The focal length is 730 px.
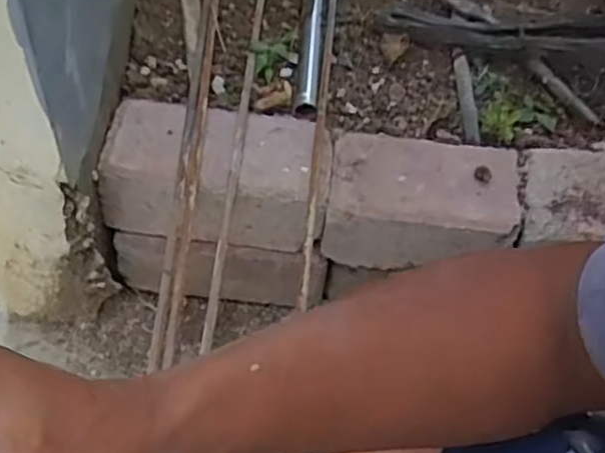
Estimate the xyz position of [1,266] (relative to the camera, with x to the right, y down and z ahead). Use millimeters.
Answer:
(-275, 37, 652)

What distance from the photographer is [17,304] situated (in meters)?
0.703

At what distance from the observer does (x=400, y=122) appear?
744mm

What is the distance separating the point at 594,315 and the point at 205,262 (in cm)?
43.1

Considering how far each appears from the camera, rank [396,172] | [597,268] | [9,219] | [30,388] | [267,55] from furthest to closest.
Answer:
[267,55], [396,172], [9,219], [597,268], [30,388]

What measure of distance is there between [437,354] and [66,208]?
375mm

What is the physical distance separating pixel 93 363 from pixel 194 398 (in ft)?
1.555

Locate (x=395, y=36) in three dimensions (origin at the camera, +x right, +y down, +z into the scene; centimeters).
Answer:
(9.7, -20.0, 77.8)

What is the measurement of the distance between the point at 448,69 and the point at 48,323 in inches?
19.27

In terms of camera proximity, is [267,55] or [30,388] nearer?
[30,388]

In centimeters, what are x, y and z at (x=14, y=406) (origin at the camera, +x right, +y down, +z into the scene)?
(-9.1, 5.7, 22.3)

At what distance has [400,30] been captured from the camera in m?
0.778

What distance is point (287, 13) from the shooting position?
0.792 meters

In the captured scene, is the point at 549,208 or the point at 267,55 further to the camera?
the point at 267,55

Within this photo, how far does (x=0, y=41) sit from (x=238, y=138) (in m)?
0.255

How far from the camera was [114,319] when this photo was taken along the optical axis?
735mm

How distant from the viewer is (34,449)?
0.727 feet

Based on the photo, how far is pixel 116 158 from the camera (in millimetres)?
647

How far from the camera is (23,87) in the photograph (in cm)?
48.3

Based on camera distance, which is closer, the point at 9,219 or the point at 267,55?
the point at 9,219

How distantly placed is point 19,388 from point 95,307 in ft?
1.660

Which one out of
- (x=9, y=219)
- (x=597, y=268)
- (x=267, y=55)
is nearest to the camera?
(x=597, y=268)

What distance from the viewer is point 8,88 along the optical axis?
0.486 meters
